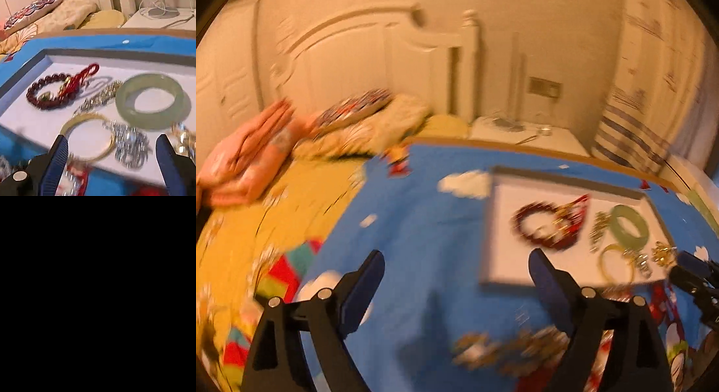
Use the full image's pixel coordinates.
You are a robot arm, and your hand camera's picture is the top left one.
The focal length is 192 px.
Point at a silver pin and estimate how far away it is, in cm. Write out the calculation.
Pixel: (101, 98)
Endpoints: (76, 115), (121, 84)
Span in pixels = √((121 − 76)² + (115 − 84)²) = 55 px
Real span ≈ 6.8 cm
Depth = focal length × real span ÷ span in pixels = 192 × 6.8 ÷ 55 = 23.7 cm
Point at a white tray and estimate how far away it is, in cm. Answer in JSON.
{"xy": [129, 57], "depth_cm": 27.1}
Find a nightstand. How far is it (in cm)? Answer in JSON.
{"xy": [184, 21], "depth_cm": 73.5}
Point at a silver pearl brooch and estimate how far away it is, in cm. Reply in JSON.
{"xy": [130, 142], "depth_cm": 17.3}
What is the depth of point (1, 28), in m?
1.127
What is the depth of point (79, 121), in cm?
21.9
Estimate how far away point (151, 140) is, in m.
0.183
